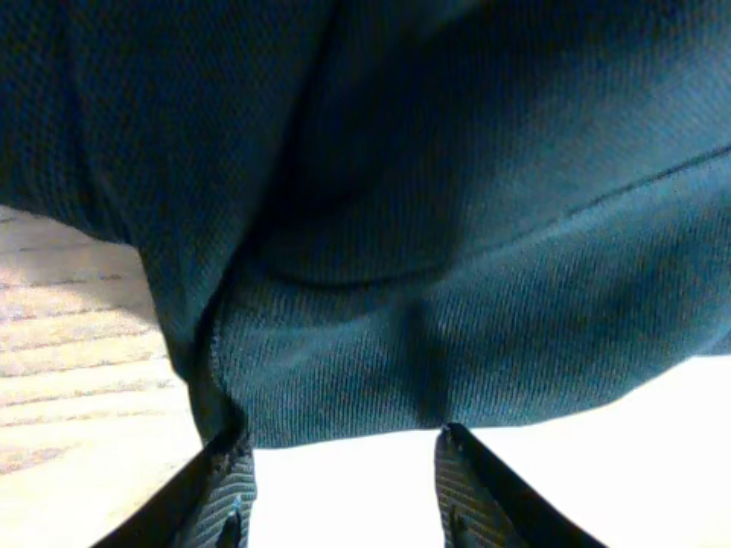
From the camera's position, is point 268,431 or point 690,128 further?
point 268,431

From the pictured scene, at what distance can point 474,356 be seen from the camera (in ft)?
0.37

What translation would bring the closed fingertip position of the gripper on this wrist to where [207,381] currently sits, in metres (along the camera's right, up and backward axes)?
(-0.027, 0.012, -0.004)

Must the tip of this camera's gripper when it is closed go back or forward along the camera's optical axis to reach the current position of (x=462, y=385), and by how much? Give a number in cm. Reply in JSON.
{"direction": "forward", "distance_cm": 1.9}

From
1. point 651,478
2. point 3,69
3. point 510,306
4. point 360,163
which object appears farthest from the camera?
point 651,478

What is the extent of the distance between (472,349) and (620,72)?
6.1cm

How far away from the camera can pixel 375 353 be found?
0.11 meters

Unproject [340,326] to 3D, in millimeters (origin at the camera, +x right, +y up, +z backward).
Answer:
(-5, -11, -100)

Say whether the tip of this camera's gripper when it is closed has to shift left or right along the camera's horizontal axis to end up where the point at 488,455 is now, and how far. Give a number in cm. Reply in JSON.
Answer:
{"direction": "right", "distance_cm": 2.4}

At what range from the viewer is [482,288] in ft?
0.34

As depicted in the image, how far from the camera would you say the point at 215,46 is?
0.07 m

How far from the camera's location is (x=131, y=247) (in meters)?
0.09

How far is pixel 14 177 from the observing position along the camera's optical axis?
0.236ft

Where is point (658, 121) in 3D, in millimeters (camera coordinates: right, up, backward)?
(51, 27, -87)

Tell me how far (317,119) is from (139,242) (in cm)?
3.6

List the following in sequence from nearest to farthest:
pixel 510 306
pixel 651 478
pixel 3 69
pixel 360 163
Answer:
pixel 3 69, pixel 360 163, pixel 510 306, pixel 651 478

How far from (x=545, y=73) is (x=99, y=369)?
101 mm

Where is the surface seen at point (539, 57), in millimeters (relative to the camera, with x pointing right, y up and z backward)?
(28, 34, -79)

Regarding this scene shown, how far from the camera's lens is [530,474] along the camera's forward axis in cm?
16.3

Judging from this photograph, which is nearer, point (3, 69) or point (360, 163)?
point (3, 69)

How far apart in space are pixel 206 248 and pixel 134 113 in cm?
2.5

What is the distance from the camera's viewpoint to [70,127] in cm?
7.1

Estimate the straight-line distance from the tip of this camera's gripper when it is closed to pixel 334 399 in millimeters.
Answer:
18

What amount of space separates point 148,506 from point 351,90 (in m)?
0.07

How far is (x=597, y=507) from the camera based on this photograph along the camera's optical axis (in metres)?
0.19

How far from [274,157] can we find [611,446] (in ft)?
0.48

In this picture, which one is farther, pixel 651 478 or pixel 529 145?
pixel 651 478
